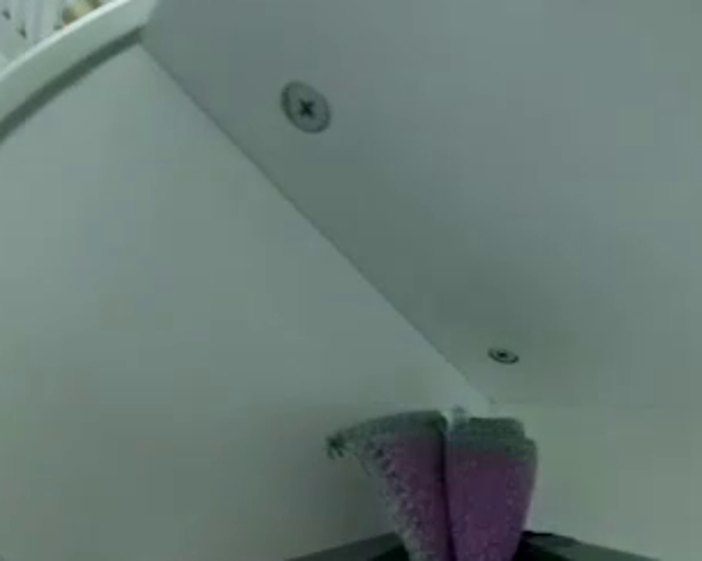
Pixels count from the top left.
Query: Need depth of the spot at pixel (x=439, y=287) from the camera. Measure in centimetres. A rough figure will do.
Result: ~13 centimetres.
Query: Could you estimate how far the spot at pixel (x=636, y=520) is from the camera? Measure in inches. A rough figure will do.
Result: ~4 inches.
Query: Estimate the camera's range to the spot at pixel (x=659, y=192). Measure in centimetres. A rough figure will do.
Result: ~6 centimetres.
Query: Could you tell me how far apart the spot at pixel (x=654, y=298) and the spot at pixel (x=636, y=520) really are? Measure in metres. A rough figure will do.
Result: ~0.11 metres.
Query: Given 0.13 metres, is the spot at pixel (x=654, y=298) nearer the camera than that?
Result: Yep.
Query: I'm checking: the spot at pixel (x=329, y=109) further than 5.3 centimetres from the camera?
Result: Yep.
